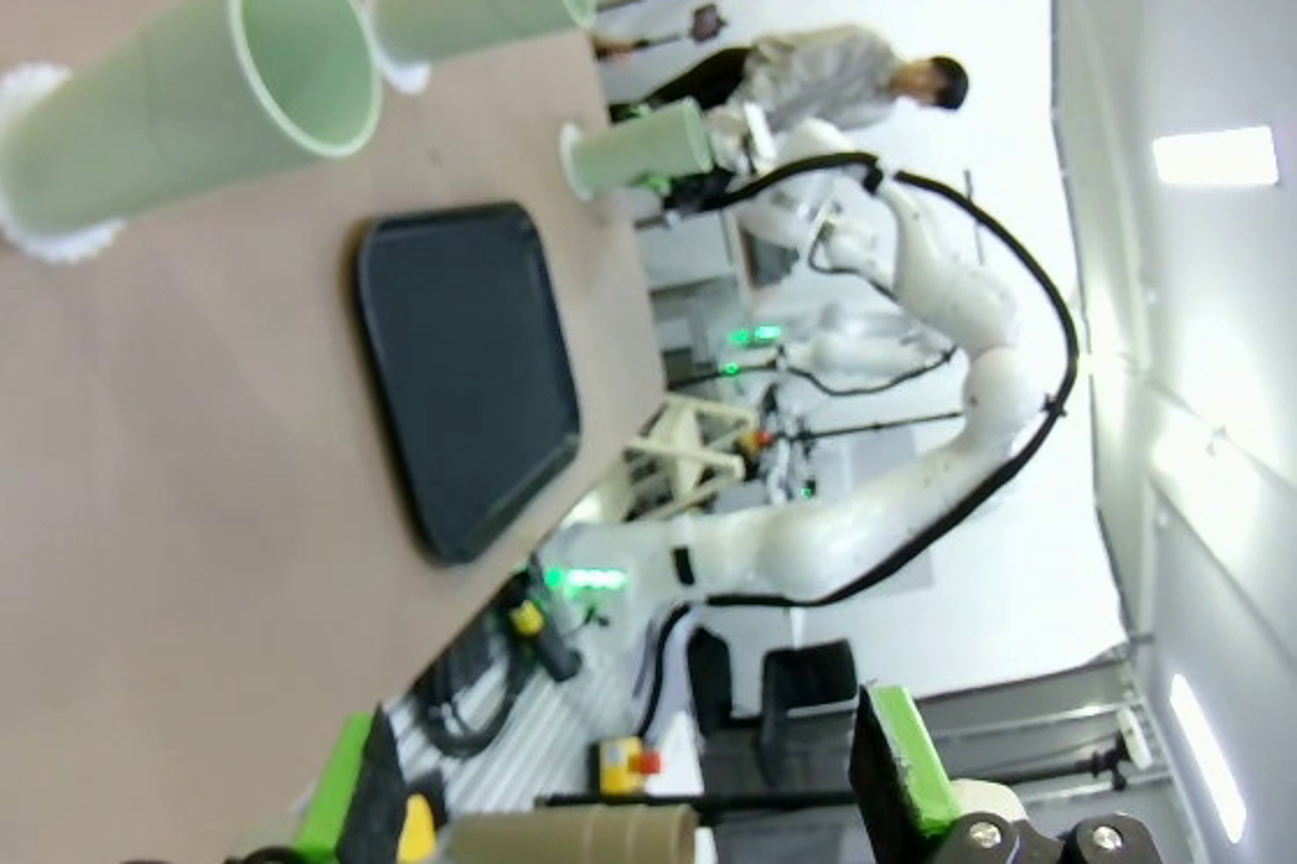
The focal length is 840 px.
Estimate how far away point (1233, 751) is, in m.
2.512
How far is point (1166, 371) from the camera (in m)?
3.081
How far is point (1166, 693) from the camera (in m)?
3.451
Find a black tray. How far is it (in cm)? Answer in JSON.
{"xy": [469, 371], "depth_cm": 70.0}
